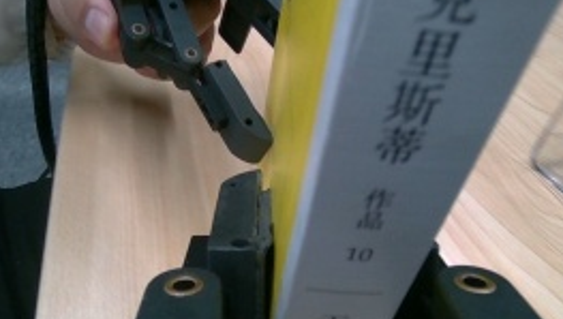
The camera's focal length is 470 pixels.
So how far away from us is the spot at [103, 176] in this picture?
25.9 centimetres
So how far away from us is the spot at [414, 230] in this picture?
6.1 centimetres
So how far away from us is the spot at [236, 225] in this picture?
8.3 centimetres
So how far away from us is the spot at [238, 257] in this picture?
7.7 centimetres
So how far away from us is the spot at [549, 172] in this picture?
30.6 centimetres
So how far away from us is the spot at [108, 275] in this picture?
21.1 centimetres
